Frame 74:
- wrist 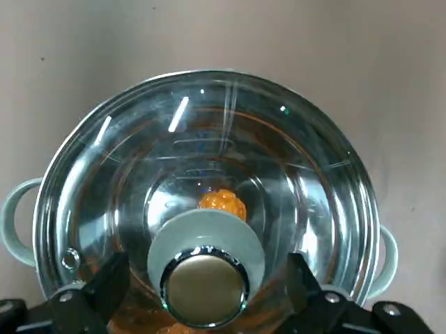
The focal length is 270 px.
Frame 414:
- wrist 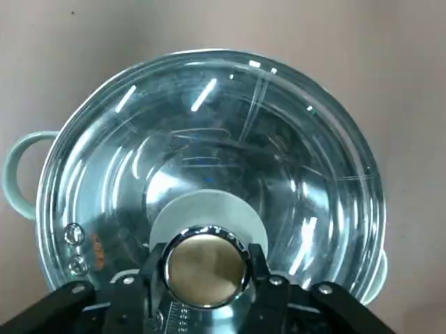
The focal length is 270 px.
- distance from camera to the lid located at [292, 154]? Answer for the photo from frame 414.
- The lid located at [292, 154] appears at a camera distance of 194 mm.
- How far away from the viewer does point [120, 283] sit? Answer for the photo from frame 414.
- In camera coordinates, point [120, 283] has a depth of 105 mm.
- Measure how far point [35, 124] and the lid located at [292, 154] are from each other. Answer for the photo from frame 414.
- Point [35, 124] and the lid located at [292, 154] sit about 291 mm from each other.
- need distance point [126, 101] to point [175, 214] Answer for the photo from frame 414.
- A string stretched from point [126, 101] to point [175, 214] would measure 85 mm.
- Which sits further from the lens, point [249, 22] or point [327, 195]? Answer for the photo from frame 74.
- Between point [327, 195] and point [249, 22], the greater distance from the camera belongs to point [249, 22].
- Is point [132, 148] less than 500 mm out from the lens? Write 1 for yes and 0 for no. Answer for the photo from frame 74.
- 1
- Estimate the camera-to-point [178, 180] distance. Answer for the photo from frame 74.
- The z-distance from the camera to point [178, 180] is 249 mm.
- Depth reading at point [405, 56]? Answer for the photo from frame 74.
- Measured from the camera, point [405, 56] is 331 mm away.
